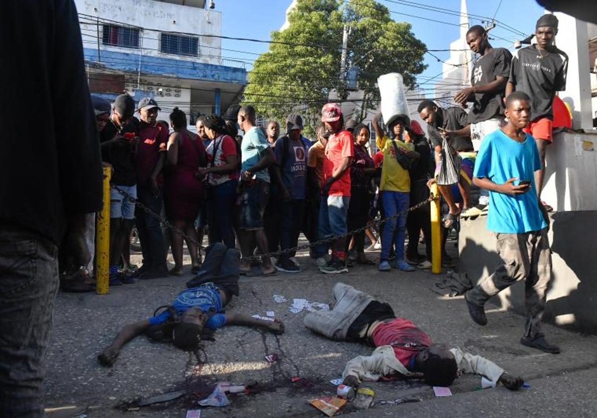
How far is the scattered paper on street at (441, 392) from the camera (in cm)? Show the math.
Edges: (433, 391), (451, 391)
Physical span ≈ 11.0 cm
Span in pixels = 451 − 433 = 18 px
Focal length ≈ 480 px
Distance from the camera = focal length × physical span ÷ span in pixels = 480 × 11.0 ÷ 18 = 293.3 cm
